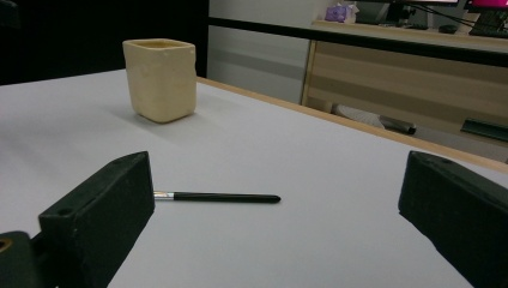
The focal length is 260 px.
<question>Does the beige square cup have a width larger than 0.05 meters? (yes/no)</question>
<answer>yes</answer>
